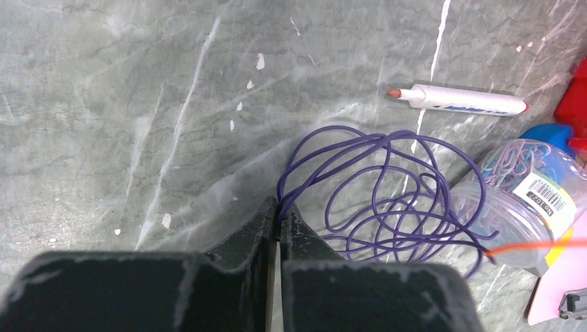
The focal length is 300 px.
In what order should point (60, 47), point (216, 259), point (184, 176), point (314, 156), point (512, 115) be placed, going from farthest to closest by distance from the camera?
point (512, 115), point (314, 156), point (184, 176), point (60, 47), point (216, 259)

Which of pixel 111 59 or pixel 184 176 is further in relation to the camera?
pixel 184 176

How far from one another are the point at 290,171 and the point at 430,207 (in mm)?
108

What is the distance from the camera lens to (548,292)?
30.0 centimetres

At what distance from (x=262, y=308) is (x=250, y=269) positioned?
0.020m

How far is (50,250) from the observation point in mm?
123

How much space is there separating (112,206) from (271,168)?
71 mm

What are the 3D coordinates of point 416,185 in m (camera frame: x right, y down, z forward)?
(0.078, 0.011, 0.189)

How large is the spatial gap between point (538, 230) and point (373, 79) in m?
0.117

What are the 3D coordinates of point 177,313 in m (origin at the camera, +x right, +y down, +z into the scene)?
(-0.012, 0.015, 0.031)

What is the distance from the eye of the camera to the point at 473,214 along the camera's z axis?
0.589 ft

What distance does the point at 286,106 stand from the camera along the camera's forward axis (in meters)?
0.142

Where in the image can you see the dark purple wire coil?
[381, 183]

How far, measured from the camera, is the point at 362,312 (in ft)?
0.100

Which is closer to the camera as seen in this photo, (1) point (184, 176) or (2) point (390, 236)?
(1) point (184, 176)

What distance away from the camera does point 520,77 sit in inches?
7.83

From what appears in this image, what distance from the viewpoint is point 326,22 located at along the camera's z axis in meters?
0.138

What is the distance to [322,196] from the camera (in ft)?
0.537
